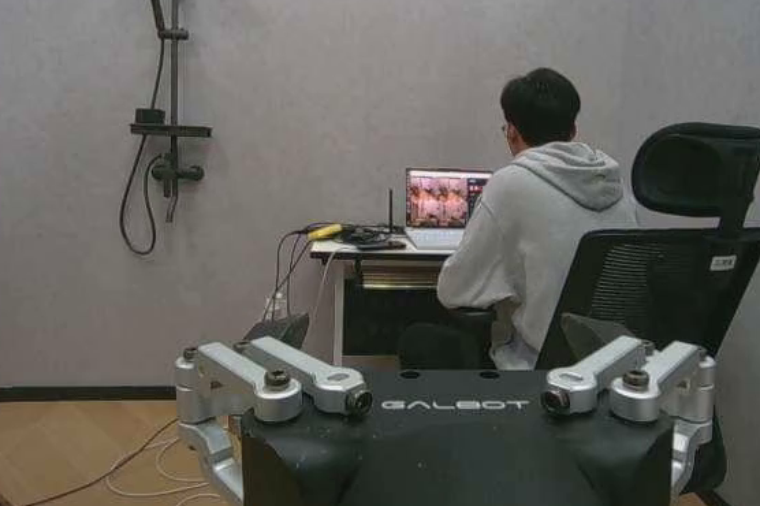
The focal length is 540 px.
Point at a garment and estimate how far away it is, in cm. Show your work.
Pixel: (561, 190)
Edge pixels: (487, 306), (600, 150)
Size in pixels = √((600 - 487)² + (306 - 150)²) = 193 px
Real size ≈ 43.7 cm
Distance = focal length · real size / size in pixels = 540 · 43.7 / 193 = 122.3 cm
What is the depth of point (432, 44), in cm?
213.9
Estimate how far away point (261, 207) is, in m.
2.139
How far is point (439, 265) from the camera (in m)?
1.785
